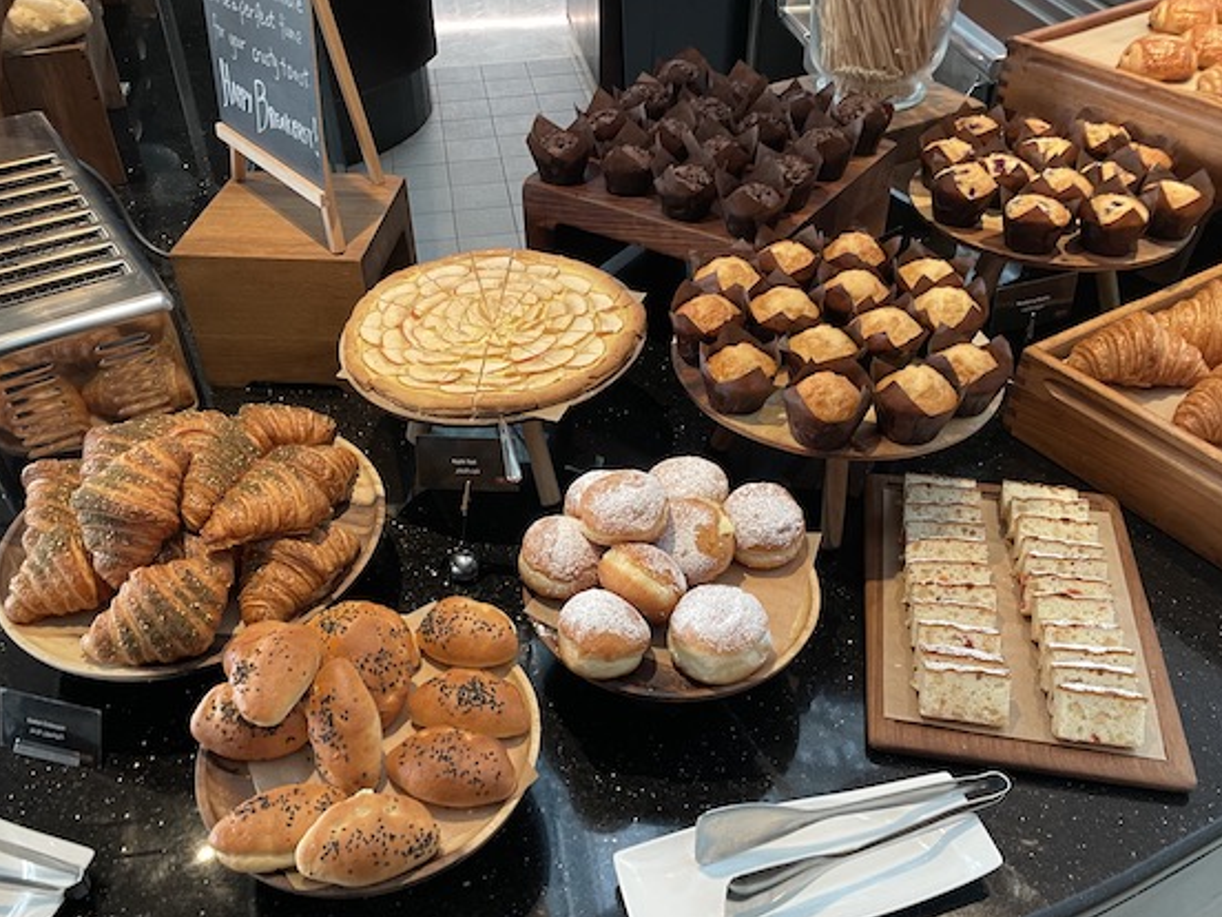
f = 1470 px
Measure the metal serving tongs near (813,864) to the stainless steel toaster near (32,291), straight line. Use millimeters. 869 millimeters
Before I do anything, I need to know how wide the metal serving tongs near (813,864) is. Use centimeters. 3.6 centimeters
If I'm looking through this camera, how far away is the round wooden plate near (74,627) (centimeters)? 119.6 centimeters
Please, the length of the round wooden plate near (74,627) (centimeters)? 31.8 centimeters
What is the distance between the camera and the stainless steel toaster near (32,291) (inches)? 53.6 inches
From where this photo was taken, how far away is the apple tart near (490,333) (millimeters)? 1373 millimeters
